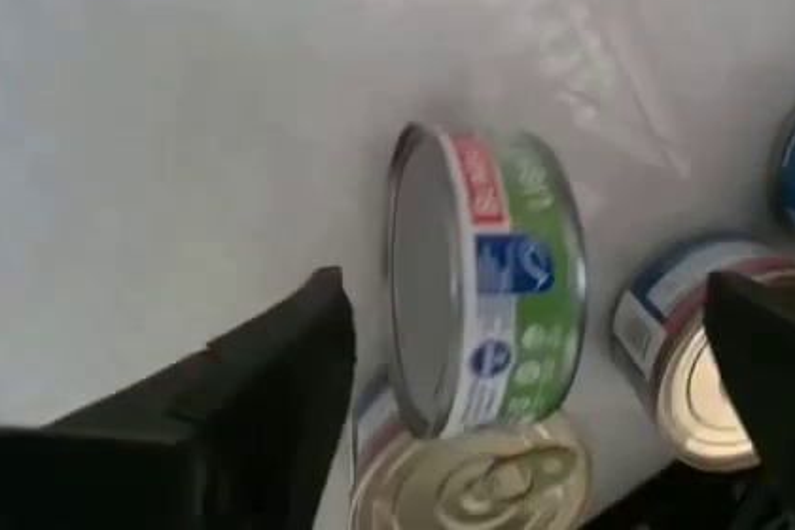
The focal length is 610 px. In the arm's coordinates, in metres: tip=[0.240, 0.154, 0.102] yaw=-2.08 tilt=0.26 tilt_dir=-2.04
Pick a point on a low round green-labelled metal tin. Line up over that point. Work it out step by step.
Low round green-labelled metal tin: pixel (483, 282)
Spot straight below the gripper: (502, 237)
Error right in the image: about -0.005 m
Error up in the image: about -0.007 m
Image right, in the arm's axes = (cos(yaw), sin(yaw)) = (cos(-2.08), sin(-2.08)) = (-0.487, -0.873)
Image up, in the arm's axes = (-sin(yaw), cos(yaw)) = (0.873, -0.487)
Move = error right * image right + error up * image up = -0.005 * (-0.487, -0.873) + (-0.007) * (0.873, -0.487) = (-0.004, 0.008) m
Goal = tip + move = (0.240, 0.154) + (-0.004, 0.008) = (0.236, 0.162) m
Distance to move = sqrt((-0.004)^2 + 0.008^2) = 0.009 m
Lined up to begin with (within 0.02 m)? 0.009 < 0.02, so yes
